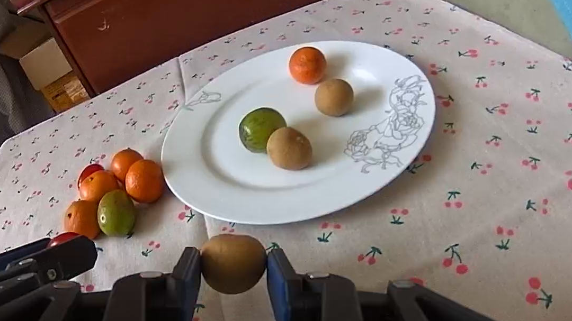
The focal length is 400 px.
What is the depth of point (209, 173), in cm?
26.9
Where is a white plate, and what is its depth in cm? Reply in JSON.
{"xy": [364, 149], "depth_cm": 23.9}
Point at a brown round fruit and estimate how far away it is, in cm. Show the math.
Pixel: (290, 151)
Opposite edges: (266, 144), (312, 152)
Size in the image = √((312 − 266)² + (152 − 144)²) = 47 px
True size ≈ 2.9 cm
Depth = focal length × true size / size in the image = 400 × 2.9 / 47 = 24.7 cm
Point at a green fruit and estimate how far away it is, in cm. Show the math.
Pixel: (261, 122)
Opposite edges: (244, 146), (274, 110)
Size in the image = √((274 − 244)² + (146 − 110)²) = 47 px
True size ≈ 3.1 cm
Depth = focal length × true size / size in the image = 400 × 3.1 / 47 = 26.4 cm
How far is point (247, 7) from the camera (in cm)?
45.9
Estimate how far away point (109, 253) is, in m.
0.261
